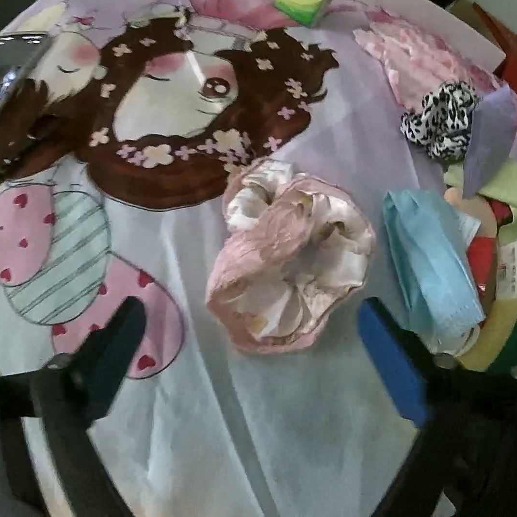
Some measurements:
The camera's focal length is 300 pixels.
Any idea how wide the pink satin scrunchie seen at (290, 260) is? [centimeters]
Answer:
approx. 5.8 centimeters
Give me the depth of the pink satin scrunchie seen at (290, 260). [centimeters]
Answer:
approx. 11.5 centimeters
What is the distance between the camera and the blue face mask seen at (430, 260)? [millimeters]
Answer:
approx. 122 millimeters
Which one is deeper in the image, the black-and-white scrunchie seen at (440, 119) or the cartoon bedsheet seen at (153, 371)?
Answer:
the black-and-white scrunchie
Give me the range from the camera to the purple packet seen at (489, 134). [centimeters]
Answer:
approx. 13.6 centimeters
